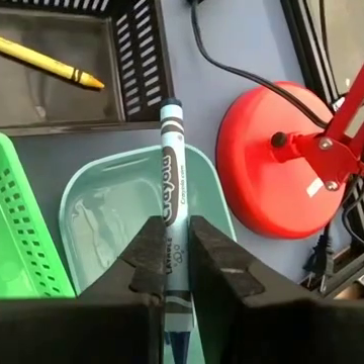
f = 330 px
Using depth, how far is the blue-grey crayon at (172, 173) from the yellow crayon at (34, 56)?
0.160 metres
the point at (101, 128) vs the pale teal tray at (117, 218), which is further away
the pale teal tray at (117, 218)
At what distance from the camera does the yellow crayon at (34, 56) appear?
0.208 metres
